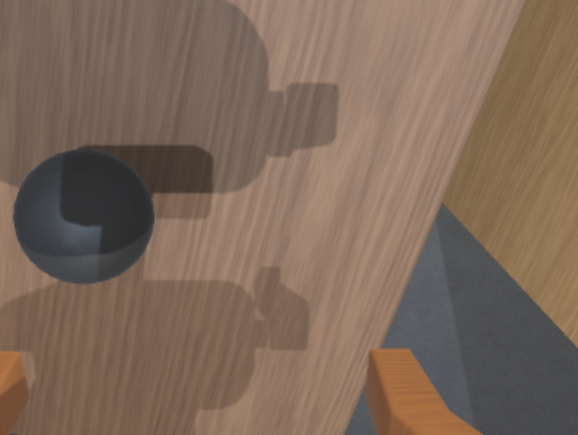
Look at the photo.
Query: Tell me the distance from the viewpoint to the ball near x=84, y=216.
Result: 192 millimeters
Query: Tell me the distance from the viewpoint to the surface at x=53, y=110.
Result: 228 millimeters
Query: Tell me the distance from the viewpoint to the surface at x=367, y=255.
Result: 268 millimeters
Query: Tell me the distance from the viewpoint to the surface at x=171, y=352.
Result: 282 millimeters
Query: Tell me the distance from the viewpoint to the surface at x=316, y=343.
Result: 287 millimeters
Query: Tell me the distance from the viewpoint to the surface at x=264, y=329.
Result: 281 millimeters
